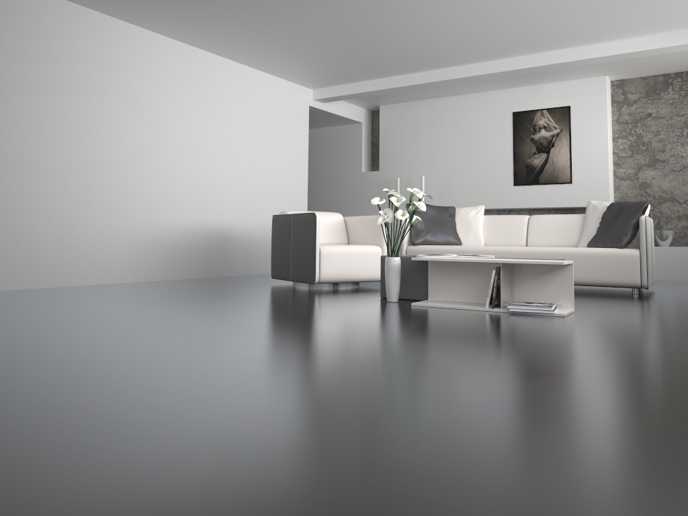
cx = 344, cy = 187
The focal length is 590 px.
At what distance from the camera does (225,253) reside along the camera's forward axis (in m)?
6.70

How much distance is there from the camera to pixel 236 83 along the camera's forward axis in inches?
274

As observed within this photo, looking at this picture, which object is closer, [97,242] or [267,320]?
[267,320]

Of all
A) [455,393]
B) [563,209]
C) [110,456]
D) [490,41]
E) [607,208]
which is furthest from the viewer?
[563,209]

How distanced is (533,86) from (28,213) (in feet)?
20.1

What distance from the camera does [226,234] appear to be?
22.1 ft

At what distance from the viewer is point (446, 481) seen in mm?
1064

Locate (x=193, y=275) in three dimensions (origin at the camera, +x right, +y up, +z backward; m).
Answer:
(-1.60, -0.95, -6.30)

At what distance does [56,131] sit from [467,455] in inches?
191

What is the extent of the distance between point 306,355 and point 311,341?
30 cm

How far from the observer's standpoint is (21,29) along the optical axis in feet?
15.9

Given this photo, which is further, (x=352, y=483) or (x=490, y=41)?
(x=490, y=41)

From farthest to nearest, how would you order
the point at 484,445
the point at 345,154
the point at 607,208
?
the point at 345,154
the point at 607,208
the point at 484,445

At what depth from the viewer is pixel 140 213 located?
5766 millimetres

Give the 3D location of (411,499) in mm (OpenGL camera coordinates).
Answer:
(113, -522, -989)

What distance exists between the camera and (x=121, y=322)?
2.99m

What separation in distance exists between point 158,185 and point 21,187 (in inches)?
53.8

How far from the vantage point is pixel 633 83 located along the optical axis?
24.4ft

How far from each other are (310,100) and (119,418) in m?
7.00

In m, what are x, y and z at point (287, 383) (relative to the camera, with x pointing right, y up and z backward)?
(-0.17, -0.59, -1.77)

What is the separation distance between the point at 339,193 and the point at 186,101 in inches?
144

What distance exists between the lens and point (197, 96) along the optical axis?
644 centimetres

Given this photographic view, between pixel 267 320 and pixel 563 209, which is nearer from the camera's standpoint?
pixel 267 320
